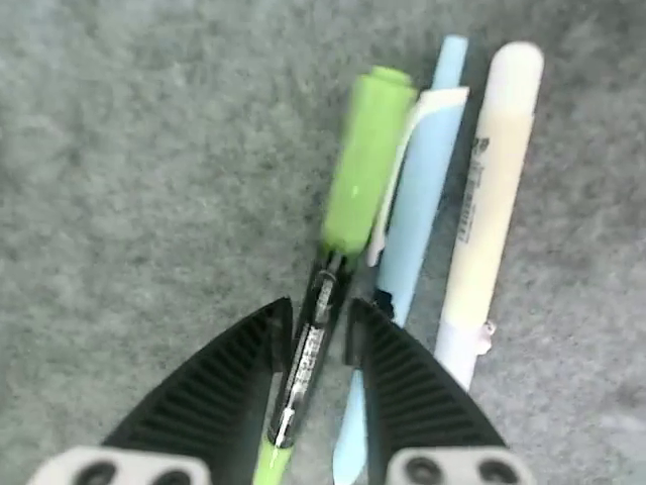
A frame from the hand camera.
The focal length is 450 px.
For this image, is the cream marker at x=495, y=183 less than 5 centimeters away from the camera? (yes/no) no
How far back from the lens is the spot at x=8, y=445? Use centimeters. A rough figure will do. 15 centimeters
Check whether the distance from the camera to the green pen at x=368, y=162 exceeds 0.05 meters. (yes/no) yes
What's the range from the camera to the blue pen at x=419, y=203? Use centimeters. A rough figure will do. 12 centimeters
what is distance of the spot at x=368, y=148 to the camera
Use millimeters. 111 millimeters
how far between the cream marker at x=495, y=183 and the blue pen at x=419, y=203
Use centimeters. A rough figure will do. 2 centimeters
